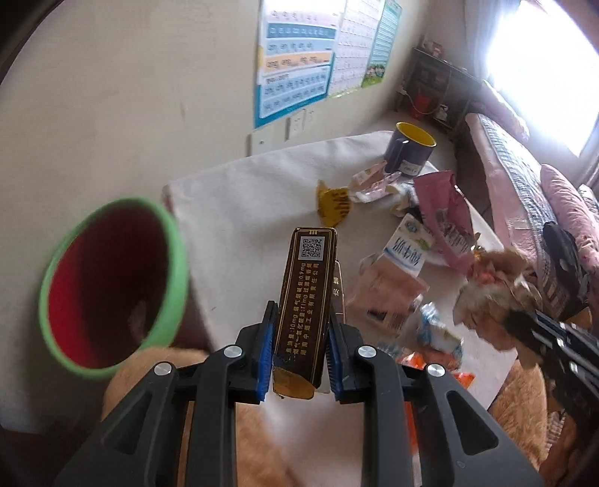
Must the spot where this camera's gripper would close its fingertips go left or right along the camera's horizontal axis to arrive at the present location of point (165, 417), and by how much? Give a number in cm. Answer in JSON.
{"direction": "left", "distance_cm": 3.9}

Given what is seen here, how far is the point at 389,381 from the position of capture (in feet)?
0.20

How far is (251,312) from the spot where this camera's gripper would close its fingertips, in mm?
113

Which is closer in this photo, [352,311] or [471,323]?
[471,323]

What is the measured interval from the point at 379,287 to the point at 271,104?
0.53m

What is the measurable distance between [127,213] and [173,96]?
0.690 ft

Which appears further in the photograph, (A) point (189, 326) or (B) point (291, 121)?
(B) point (291, 121)

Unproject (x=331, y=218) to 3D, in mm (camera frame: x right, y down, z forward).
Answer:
(43, -45, 300)

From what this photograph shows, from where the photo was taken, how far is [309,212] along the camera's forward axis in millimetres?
313

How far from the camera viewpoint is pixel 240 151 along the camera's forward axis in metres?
0.53

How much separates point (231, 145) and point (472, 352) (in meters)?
0.61

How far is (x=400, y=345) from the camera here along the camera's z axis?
22.7cm

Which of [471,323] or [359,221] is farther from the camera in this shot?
[359,221]

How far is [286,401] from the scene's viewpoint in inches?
7.27

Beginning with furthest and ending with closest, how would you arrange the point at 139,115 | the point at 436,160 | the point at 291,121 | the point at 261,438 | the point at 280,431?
the point at 436,160
the point at 291,121
the point at 139,115
the point at 280,431
the point at 261,438

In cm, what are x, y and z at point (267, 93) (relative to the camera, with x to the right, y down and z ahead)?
(-7.7, -39.5, 46.8)

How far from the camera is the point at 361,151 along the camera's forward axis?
1.366ft

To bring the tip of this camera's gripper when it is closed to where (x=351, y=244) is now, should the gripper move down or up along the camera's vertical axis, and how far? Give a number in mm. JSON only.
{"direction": "up", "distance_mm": 45}

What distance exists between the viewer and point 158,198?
38.4 centimetres

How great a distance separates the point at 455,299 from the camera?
10.54 inches

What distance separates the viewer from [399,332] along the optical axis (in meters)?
0.23

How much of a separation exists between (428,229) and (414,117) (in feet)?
7.08

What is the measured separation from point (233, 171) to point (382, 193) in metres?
0.23

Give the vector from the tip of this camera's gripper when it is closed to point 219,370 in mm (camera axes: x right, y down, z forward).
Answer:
(-26, 5, -63)

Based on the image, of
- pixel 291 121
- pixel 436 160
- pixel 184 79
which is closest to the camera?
pixel 184 79

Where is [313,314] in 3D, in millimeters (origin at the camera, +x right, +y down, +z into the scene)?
(6, 27, 98)

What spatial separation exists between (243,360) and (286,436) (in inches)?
6.25
